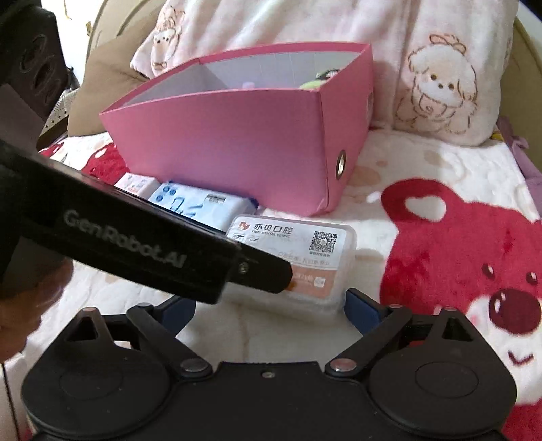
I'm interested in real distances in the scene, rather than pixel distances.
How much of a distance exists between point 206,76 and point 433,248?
40.5cm

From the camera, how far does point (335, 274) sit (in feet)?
0.433

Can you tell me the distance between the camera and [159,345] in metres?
0.062

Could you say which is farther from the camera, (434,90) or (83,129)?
(83,129)

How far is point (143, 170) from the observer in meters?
0.283

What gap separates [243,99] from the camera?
14.1 cm

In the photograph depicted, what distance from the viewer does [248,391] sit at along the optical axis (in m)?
0.049

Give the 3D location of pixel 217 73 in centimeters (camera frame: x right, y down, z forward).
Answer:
(-8.4, -26.0, 34.2)

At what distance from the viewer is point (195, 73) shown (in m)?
0.342

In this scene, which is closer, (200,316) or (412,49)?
(200,316)

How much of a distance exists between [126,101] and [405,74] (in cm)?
35.5

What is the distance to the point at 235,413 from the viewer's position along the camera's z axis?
0.138 ft

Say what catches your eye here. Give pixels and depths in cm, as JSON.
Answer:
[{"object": "blanket", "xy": [440, 244], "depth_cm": 15.3}, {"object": "shiny metal eyelet", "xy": [340, 167], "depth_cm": 18.8}]

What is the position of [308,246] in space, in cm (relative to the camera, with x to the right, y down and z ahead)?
(2.1, 0.6, 13.4)

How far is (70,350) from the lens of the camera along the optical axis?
0.163 ft

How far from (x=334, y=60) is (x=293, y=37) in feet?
0.271

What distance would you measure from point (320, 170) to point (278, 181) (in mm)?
38

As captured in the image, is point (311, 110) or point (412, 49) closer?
point (311, 110)
